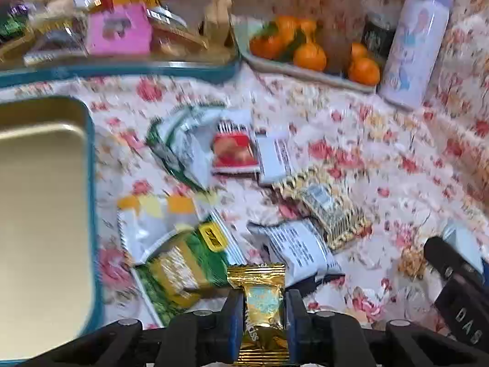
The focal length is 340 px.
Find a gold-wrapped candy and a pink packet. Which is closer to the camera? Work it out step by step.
Gold-wrapped candy: pixel (311, 189), depth ≈ 25.7 cm
Pink packet: pixel (122, 31), depth ≈ 29.3 cm
Compare the depths: 25.7 < 29.3
Closer to the camera: gold-wrapped candy
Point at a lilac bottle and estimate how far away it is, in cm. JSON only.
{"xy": [426, 12], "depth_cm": 34.1}
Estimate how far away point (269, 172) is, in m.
0.268
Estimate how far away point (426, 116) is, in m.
0.401
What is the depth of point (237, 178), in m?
0.271
